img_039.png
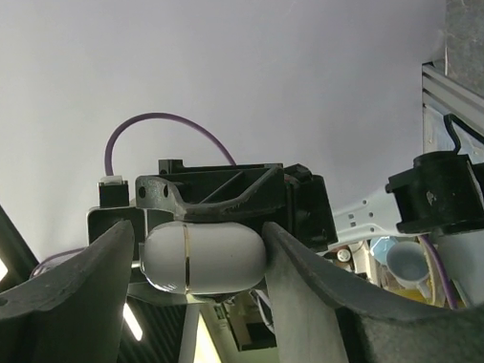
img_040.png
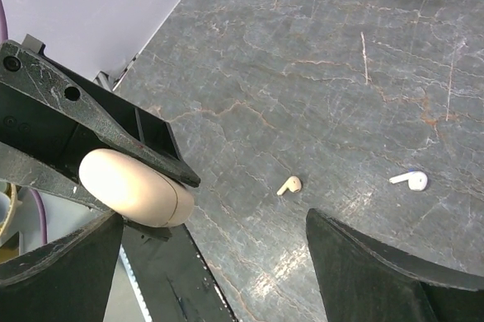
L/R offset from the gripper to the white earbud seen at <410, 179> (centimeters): right: 18.3
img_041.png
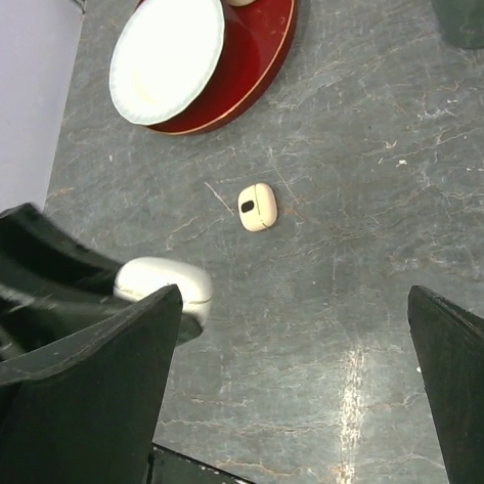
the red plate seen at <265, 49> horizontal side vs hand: left
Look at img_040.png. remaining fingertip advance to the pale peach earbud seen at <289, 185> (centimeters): 14.6
